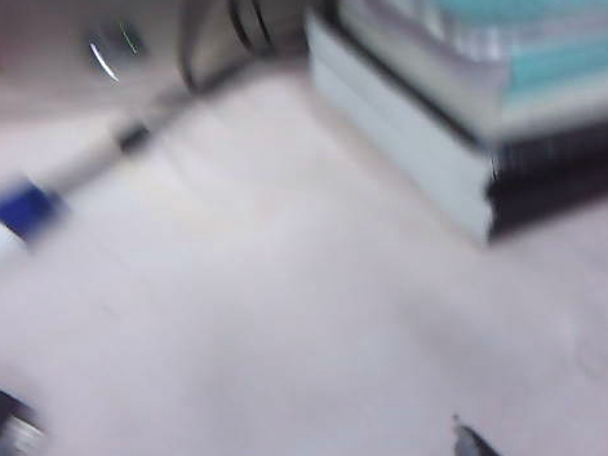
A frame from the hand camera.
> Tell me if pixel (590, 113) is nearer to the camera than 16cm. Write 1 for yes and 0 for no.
0
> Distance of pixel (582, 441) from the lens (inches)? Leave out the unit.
11.0
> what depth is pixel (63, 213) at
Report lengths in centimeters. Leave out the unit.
33.0
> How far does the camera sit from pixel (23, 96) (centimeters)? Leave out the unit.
40.3
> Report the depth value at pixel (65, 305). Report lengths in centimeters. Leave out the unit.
28.7
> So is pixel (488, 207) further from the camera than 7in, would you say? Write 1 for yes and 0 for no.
1
